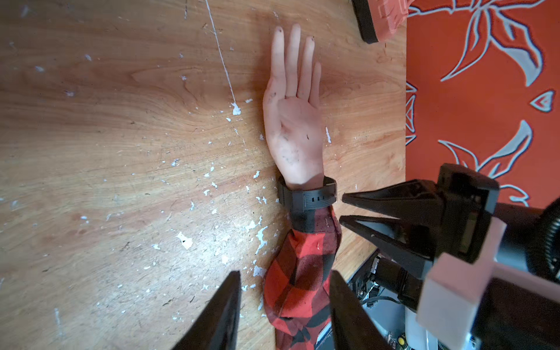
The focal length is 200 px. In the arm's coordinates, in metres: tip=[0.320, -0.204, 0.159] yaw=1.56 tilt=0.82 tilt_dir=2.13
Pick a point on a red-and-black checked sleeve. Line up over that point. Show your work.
Red-and-black checked sleeve: pixel (296, 278)
Going straight down, the gripper lands at: (190, 215)
Offset right in the picture ≈ 0.103 m
Offset up in the picture ≈ -0.083 m
Picture right, in the arm's axes = (cos(yaw), sin(yaw)) = (cos(1.56), sin(1.56)) = (0.011, 1.000)
Picture up, in the arm's axes = (-sin(yaw), cos(yaw)) = (-1.000, 0.011)
Move = offset right × picture right + offset up × picture up = 0.103 × (0.011, 1.000) + (-0.083) × (-1.000, 0.011) = (0.084, 0.102) m
Goal = tip + move = (0.320, -0.204) + (0.084, 0.102) = (0.404, -0.102) m
Length of the move = √(0.084² + 0.102²) = 0.132 m
Lined up before moving (within 0.02 m)? 0.132 ≥ 0.02, so no
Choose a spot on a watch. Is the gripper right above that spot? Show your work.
Watch: pixel (298, 201)
Going straight down, the gripper lands at: (190, 215)
Offset right in the picture ≈ 0.108 m
Offset up in the picture ≈ 0.005 m
Picture right, in the arm's axes = (cos(yaw), sin(yaw)) = (cos(1.56), sin(1.56)) = (0.011, 1.000)
Picture up, in the arm's axes = (-sin(yaw), cos(yaw)) = (-1.000, 0.011)
Move = offset right × picture right + offset up × picture up = 0.108 × (0.011, 1.000) + 0.005 × (-1.000, 0.011) = (-0.004, 0.108) m
Goal = tip + move = (0.320, -0.204) + (-0.004, 0.108) = (0.316, -0.096) m
Length of the move = √((-0.004)² + 0.108²) = 0.108 m
Lined up (within 0.02 m)? 0.108 ≥ 0.02, so no
